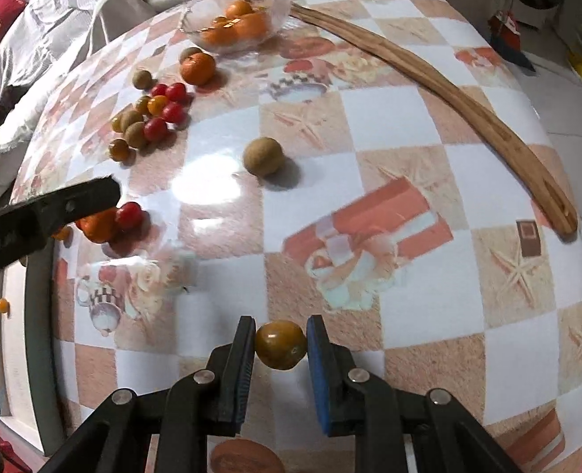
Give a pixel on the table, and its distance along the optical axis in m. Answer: (397, 140), 0.172 meters
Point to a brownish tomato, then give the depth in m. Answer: (279, 344), 0.110 meters
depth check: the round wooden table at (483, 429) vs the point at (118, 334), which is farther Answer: not visible
